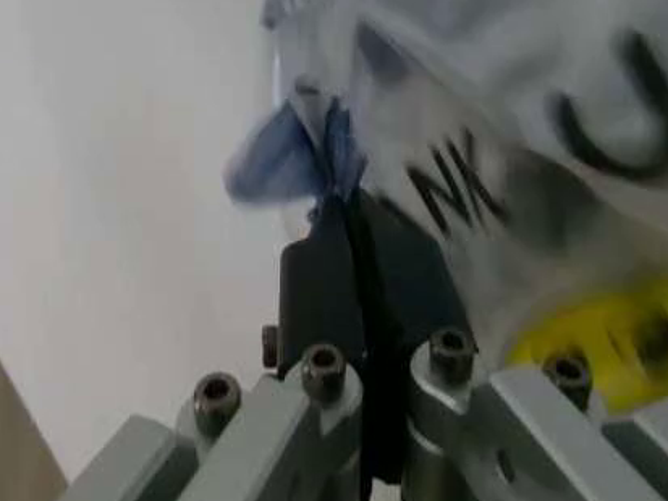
is point (439,186) more distant from the lens than point (23,218)
Reply YES or NO. NO
Which is nearest the camera out of point (7,186) and point (631,20)? Closer: point (631,20)
What depth would a depth sensor at the camera report for point (565,257), in metres? Maybe 0.202 m.
Can you tell how far point (169,231) is from the camera, in metres? Point (169,231) sits about 0.422 m away.
From this vantage point, how far off is point (122,218), in metres? 0.457 m from the camera.
Measure how far point (169,231) and point (565,257) are from each other. [metres] Looks like 0.312 m.
